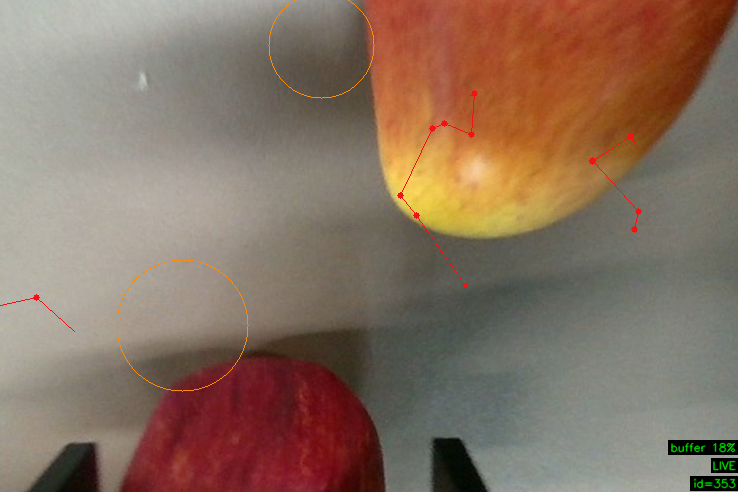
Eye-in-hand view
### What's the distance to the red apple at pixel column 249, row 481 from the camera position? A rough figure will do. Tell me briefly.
Approximately 13 centimetres.

